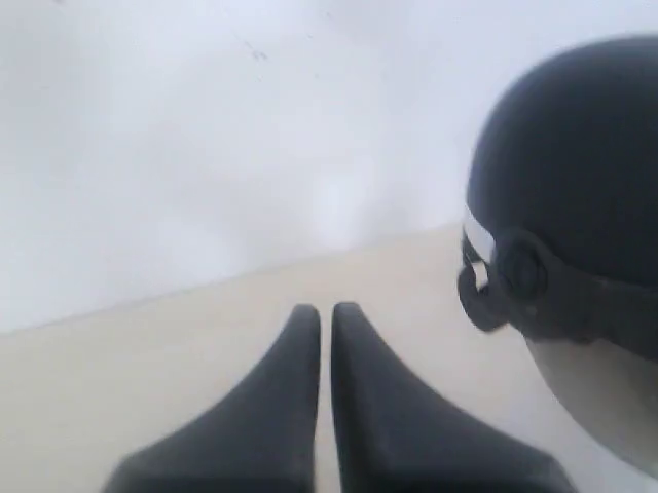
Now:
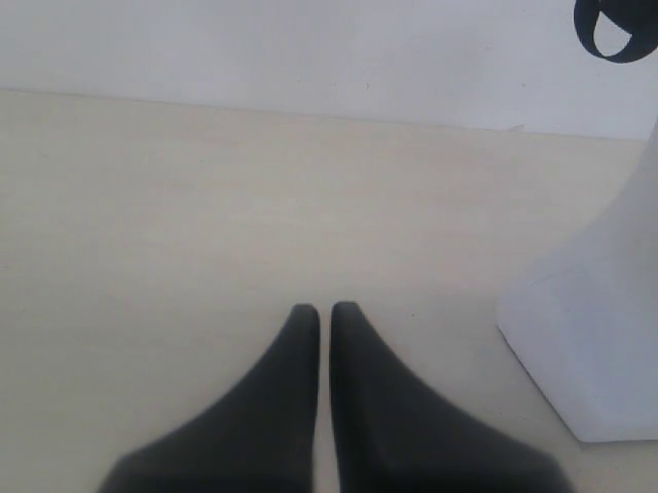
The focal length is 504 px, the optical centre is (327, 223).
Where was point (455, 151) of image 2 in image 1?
[419, 275]
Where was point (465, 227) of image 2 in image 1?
[437, 371]
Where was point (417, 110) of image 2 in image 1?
[381, 234]
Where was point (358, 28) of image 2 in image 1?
[314, 197]
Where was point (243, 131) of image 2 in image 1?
[250, 315]
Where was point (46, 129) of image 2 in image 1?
[106, 373]
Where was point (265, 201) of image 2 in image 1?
hidden
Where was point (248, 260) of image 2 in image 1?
hidden
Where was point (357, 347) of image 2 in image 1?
on the gripper
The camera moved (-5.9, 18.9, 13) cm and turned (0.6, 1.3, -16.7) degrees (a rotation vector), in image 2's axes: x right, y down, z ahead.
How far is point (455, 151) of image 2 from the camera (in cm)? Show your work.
Same point in image 1: (419, 275)
Lens distortion: small
With the camera's turn undone = (419, 275) rotated by (-0.6, -1.3, 16.7) degrees = (388, 303)
Shift in y = 303 − 151 = 152 px
Pixels from centre = 303 − 223 = 80 px
Depth = (focal length × move down − pixels from centre × move ahead) ÷ shift = (504 × 18.9 − 80 × 13) ÷ 152 = (9525.6 − 1040) ÷ 152 = 8485.6 ÷ 152 = 55.8 cm
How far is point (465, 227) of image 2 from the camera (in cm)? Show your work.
Same point in image 1: (437, 371)
Lens distortion: small
With the camera's turn undone = (437, 371) rotated by (-0.6, -1.3, 16.7) degrees = (378, 400)
Shift in y = 400 − 227 = 173 px
Pixels from centre = 400 − 223 = 177 px
Depth = (focal length × move down − pixels from centre × move ahead) ÷ shift = (504 × 18.9 − 177 × 13) ÷ 173 = (9525.6 − 2301) ÷ 173 = 7224.6 ÷ 173 = 41.8 cm
